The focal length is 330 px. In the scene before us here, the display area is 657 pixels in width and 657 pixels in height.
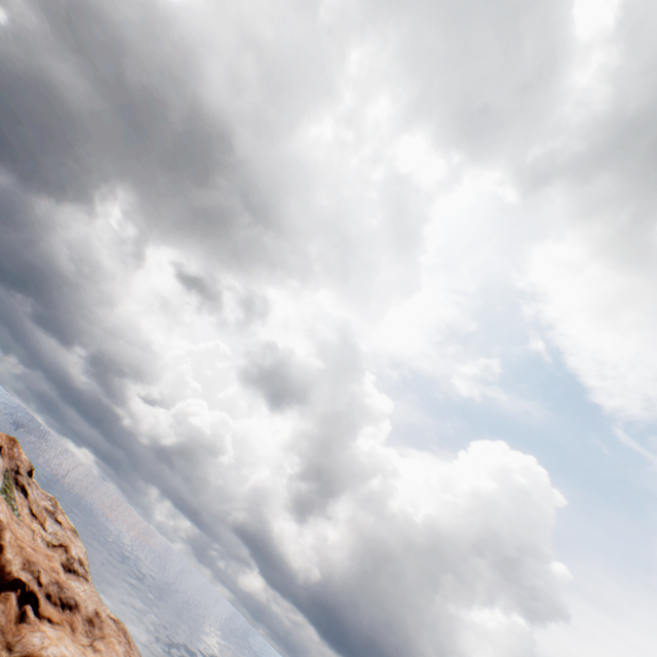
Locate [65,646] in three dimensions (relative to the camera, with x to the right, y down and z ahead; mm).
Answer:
(-24022, 28985, 29969)

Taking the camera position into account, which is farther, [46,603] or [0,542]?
[46,603]

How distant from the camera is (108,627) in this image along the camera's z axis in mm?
37000

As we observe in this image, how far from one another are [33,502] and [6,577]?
56.9 ft

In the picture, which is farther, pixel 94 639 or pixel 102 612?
pixel 102 612

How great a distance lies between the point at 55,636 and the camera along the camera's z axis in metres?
30.2

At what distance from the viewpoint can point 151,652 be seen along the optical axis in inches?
3051

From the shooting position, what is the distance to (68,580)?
1432 inches

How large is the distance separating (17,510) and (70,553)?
9.62 m

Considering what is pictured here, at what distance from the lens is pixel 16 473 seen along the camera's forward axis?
137 feet

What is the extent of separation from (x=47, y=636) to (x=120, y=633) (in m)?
12.0

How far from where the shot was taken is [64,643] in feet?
99.4

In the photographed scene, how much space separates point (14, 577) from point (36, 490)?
19.1 meters

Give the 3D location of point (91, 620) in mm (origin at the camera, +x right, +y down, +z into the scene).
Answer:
(-25526, 31506, 35438)

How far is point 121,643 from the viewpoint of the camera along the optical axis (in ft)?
122

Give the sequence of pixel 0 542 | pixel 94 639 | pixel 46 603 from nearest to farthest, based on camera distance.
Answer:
pixel 0 542
pixel 46 603
pixel 94 639

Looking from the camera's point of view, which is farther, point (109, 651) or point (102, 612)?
point (102, 612)

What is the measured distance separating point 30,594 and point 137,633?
72641 millimetres

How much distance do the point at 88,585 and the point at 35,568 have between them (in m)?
16.8

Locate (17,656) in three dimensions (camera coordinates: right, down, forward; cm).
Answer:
(-2490, 2630, 2634)

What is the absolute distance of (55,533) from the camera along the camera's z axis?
43750 millimetres

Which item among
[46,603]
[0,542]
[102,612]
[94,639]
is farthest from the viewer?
[102,612]

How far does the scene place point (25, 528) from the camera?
38125 mm
